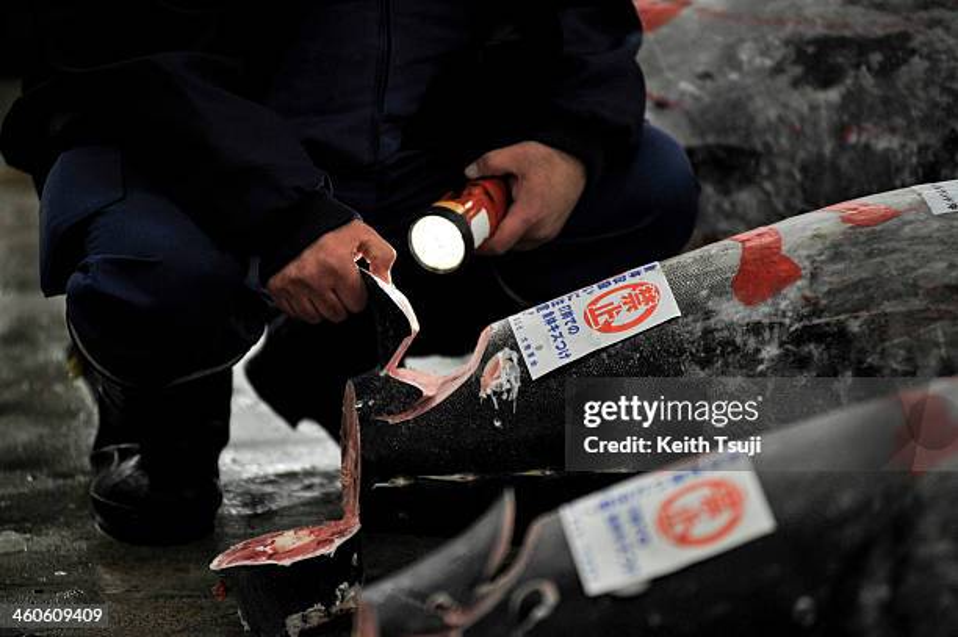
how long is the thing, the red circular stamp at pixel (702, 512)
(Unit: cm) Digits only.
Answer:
6
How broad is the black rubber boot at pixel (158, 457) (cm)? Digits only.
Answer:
12
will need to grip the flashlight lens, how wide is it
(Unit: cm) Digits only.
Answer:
5
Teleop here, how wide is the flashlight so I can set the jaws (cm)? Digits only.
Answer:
6
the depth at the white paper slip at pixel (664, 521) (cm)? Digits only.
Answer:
131
